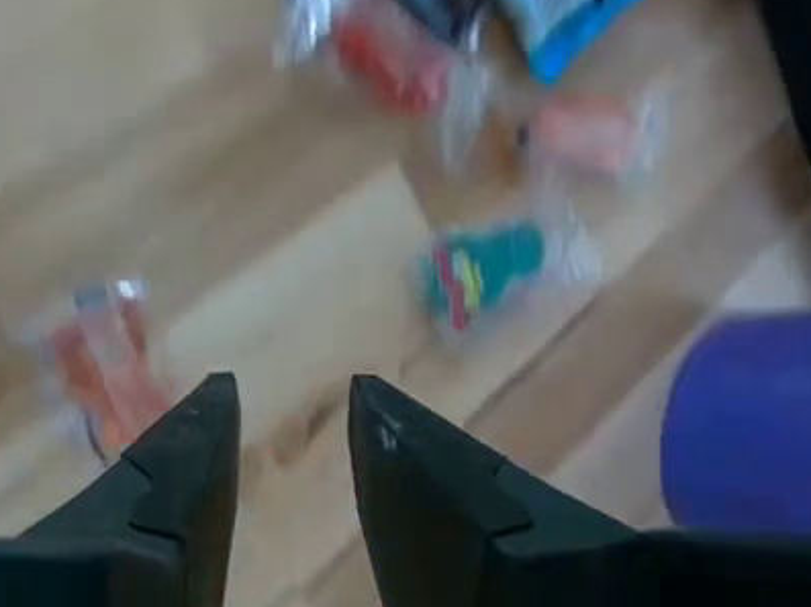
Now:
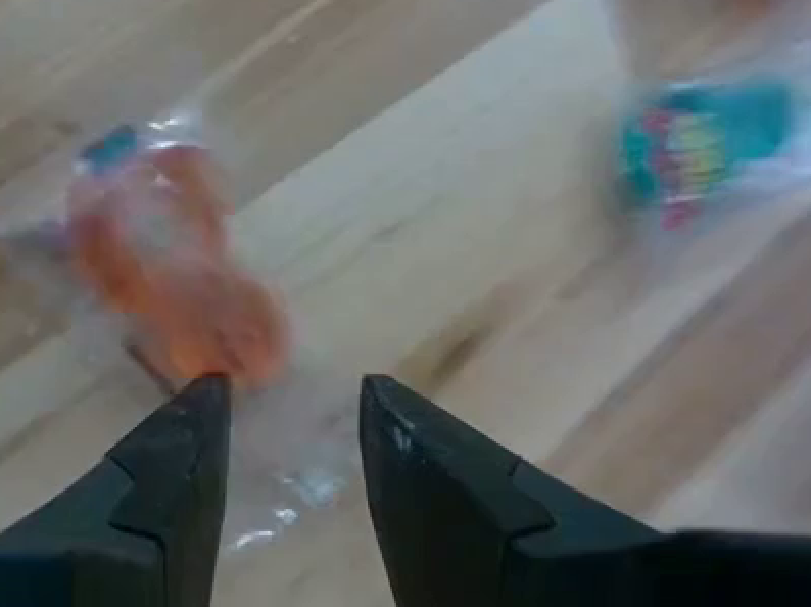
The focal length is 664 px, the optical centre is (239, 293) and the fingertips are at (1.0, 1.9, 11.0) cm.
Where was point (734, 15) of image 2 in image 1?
[495, 186]
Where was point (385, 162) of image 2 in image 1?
[257, 296]
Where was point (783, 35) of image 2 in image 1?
[531, 197]
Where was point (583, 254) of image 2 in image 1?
[404, 348]
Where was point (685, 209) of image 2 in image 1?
[466, 315]
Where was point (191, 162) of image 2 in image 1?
[130, 308]
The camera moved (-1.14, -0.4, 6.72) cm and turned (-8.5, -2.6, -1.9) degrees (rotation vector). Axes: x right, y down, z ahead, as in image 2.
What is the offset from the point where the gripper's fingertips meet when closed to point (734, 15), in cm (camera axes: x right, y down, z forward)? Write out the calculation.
Same point in image 1: (495, 186)
Lens distortion: small
With the camera's turn undone = (495, 186) rotated by (8.5, 2.6, 1.9) degrees = (545, 88)
Shift in x = 545 - 734 = -189 px
Pixels from centre = 545 - 239 = 306 px
Depth = (focal length × move right - pixels from centre × move ahead) / shift = (664 × (-1.14) - 306 × 6.72) / (-189) = (-756.96 - 2056.32) / (-189) = -2813.28 / (-189) = 14.9 cm
Right of the camera ≈ 11.3 cm
Down from the camera ≈ -6.3 cm
From the fingertips = (right, down, depth) - fingertips = (11.3, -6.3, 14.9) - (1.0, 1.9, 11.0) = (10.3, -8.2, 3.9) cm
Would closing now pinch that exact spot? no
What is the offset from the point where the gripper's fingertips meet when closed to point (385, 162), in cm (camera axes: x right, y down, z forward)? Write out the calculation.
Same point in image 1: (257, 296)
Lens distortion: small
With the camera's turn undone = (257, 296) rotated by (8.5, 2.6, 1.9) degrees = (289, 198)
Shift in x = 289 - 385 = -96 px
Pixels from centre = 289 - 239 = 50 px
Depth = (focal length × move right - pixels from centre × move ahead) / shift = (664 × (-1.14) - 50 × 6.72) / (-96) = (-756.96 - 336) / (-96) = -1092.96 / (-96) = 11.4 cm
Right of the camera = (x - centre x) × depth / focal length = (385 - 239) × 11.4 / 664 = 2.5 cm
Down from the camera = (y - centre y) × depth / focal length = (162 - 293) × 11.4 / 664 = -2.2 cm
From the fingertips = (right, down, depth) - fingertips = (2.5, -2.2, 11.4) - (1.0, 1.9, 11.0) = (1.5, -4.1, 0.4) cm
Would closing now pinch that exact spot? no
